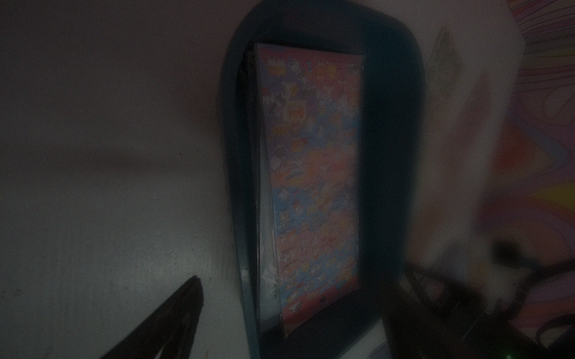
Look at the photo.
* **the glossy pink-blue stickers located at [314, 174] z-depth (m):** 0.169
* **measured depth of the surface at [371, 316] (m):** 0.195
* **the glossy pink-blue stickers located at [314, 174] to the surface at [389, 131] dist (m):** 0.091
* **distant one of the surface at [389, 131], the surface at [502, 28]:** surface at [502, 28]
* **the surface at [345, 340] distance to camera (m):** 0.174
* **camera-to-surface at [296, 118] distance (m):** 0.148
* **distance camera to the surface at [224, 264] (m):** 0.169
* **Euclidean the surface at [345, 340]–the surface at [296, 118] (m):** 0.181
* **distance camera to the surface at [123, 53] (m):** 0.111
